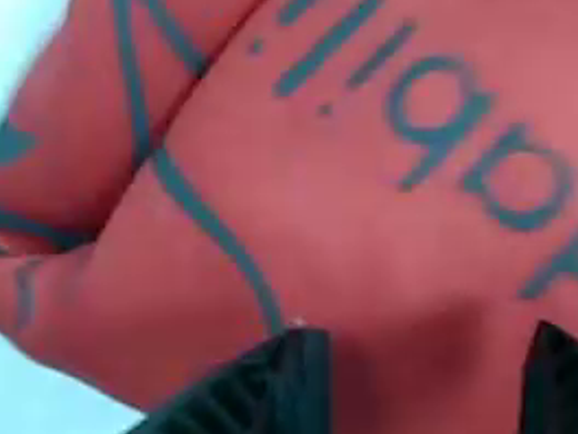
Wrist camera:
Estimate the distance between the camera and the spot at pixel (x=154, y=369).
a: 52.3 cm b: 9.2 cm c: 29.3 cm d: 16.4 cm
d
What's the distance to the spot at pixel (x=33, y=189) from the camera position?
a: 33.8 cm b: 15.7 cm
b
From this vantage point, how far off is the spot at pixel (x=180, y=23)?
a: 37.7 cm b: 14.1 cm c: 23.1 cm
b
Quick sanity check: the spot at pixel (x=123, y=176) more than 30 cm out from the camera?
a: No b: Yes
a
